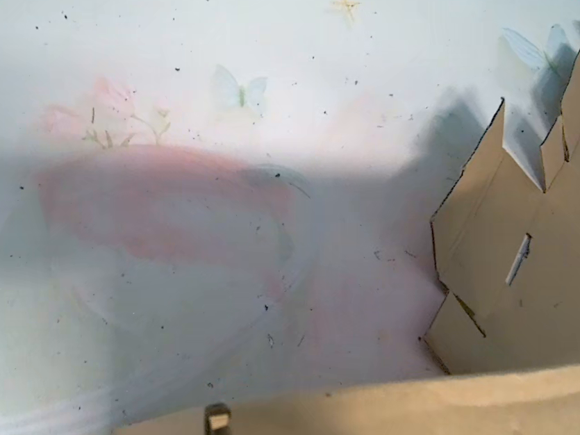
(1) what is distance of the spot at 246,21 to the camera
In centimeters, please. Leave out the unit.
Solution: 37.3
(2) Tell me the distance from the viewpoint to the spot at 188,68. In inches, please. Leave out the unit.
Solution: 13.1
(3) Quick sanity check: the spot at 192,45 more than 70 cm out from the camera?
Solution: No.
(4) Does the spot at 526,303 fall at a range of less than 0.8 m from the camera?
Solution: Yes.
